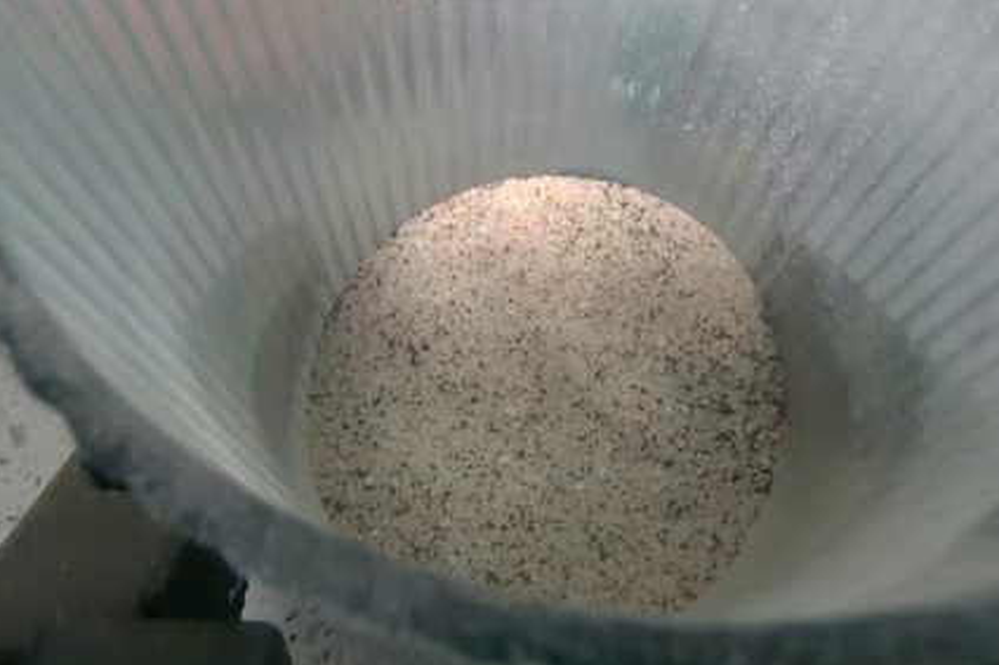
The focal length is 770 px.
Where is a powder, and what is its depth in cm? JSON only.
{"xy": [547, 380], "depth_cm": 14.6}
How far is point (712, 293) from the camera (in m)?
0.15
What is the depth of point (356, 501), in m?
0.14
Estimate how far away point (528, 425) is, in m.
0.14
